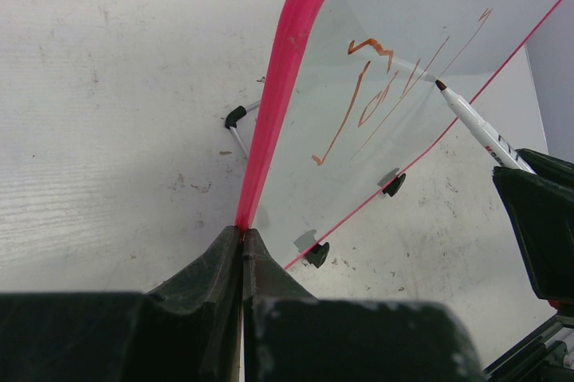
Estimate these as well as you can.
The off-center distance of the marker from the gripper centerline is 146 mm right.
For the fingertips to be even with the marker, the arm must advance 58 mm.
